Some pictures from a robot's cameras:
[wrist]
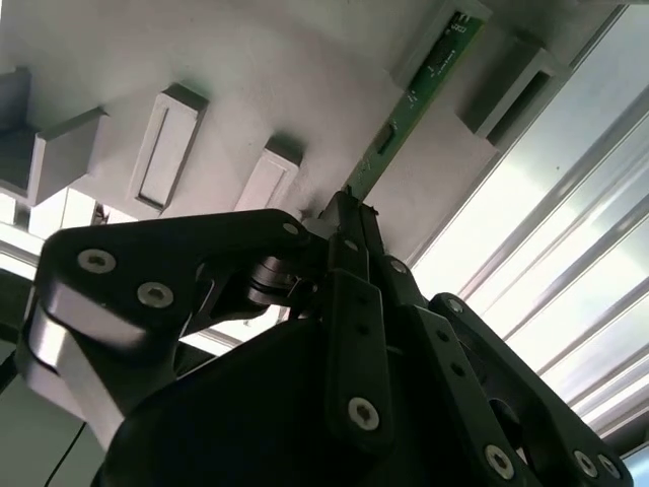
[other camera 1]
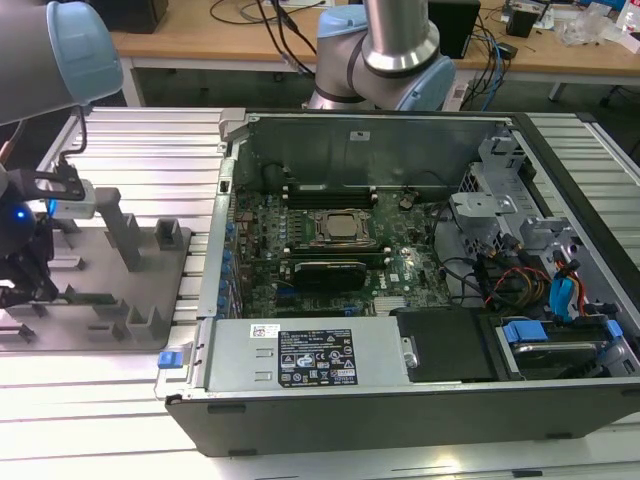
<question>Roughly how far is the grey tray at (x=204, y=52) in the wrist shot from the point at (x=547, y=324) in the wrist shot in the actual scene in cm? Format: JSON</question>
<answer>{"answer_cm": 23.1}</answer>
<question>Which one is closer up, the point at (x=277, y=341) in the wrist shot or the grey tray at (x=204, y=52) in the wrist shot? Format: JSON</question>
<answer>{"answer": "point at (x=277, y=341) in the wrist shot"}</answer>
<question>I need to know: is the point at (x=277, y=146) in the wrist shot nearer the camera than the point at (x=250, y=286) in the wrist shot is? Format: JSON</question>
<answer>{"answer": false}</answer>
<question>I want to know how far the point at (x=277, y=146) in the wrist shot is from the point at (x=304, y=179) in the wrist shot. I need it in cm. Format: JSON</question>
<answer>{"answer_cm": 2.0}</answer>
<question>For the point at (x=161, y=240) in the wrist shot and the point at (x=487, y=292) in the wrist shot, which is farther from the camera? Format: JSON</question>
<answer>{"answer": "point at (x=487, y=292) in the wrist shot"}</answer>
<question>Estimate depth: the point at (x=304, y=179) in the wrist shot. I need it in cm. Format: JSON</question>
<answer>{"answer_cm": 19.0}</answer>
